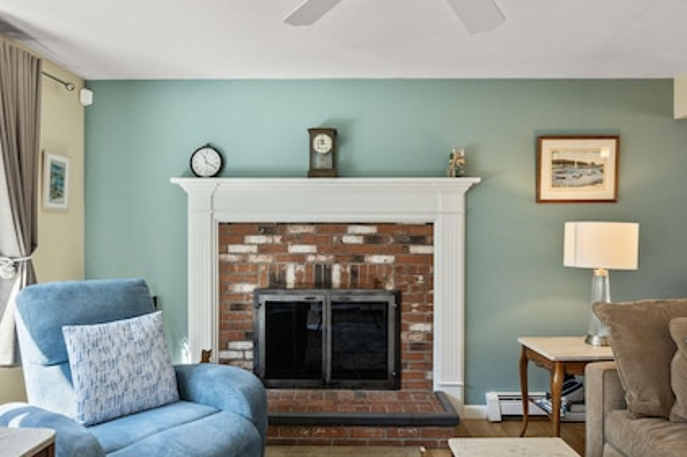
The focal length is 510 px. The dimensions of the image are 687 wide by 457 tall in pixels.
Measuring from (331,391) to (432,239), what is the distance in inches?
48.3

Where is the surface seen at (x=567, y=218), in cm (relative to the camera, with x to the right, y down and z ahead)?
(151, -6, 343)

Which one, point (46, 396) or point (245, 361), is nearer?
point (46, 396)

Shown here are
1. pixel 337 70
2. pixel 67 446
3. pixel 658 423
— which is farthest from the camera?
pixel 337 70

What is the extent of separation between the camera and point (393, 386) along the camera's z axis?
343 centimetres

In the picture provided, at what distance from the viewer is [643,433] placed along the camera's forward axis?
204 cm

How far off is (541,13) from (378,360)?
90.1 inches

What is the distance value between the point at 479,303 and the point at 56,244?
9.02ft

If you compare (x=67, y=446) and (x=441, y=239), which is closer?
(x=67, y=446)

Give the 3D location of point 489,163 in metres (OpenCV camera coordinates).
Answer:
(0.98, -0.44, 3.43)

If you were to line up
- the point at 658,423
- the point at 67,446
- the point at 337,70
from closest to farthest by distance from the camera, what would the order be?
the point at 67,446 → the point at 658,423 → the point at 337,70

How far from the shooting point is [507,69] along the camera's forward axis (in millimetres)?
3238

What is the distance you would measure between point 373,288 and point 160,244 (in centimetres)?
149

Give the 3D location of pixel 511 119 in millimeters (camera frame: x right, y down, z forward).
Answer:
(1129, -728, 3423)

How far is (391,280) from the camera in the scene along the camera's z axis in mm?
3475

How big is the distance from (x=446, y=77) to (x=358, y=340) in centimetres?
186

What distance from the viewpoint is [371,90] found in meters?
3.44

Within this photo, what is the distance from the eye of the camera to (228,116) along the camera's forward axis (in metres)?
3.46

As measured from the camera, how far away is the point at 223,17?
246 cm

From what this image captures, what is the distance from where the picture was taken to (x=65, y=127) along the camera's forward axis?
3.27 meters

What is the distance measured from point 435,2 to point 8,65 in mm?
2077

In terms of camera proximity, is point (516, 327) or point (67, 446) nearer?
point (67, 446)

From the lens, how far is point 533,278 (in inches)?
135
